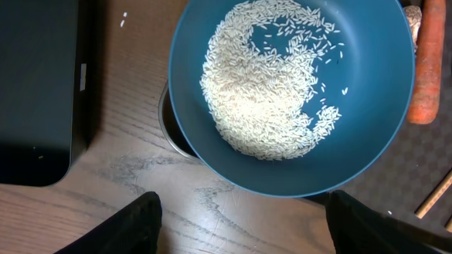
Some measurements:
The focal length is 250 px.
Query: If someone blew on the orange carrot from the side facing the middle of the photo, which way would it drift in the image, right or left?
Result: right
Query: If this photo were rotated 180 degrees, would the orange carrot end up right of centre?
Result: no
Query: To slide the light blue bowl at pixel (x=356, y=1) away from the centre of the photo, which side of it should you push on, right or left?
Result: left
